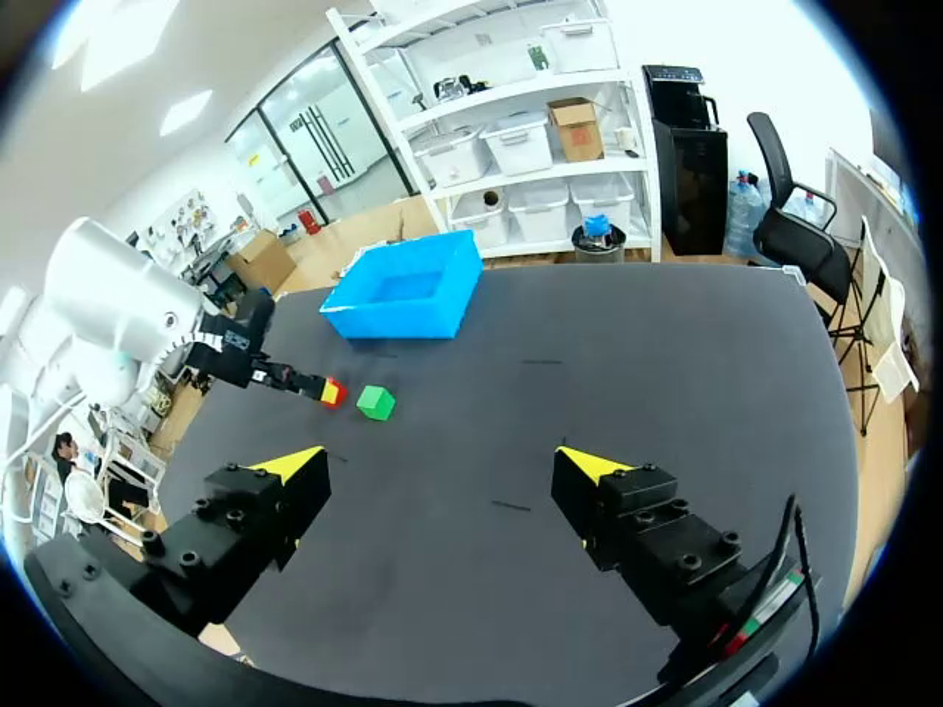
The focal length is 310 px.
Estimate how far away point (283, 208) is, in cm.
405.5
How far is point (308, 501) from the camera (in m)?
0.087
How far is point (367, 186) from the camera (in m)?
3.544
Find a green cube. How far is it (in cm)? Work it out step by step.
Pixel: (376, 399)
Endpoints: (359, 394), (392, 411)
Apparent size = sqrt((392 - 359)^2 + (411 - 394)^2) = 37 px
True size ≈ 4.5 cm
Depth = focal length * true size / apparent size = 310 * 4.5 / 37 = 37.7 cm
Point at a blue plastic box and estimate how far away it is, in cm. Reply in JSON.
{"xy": [407, 290], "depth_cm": 53.9}
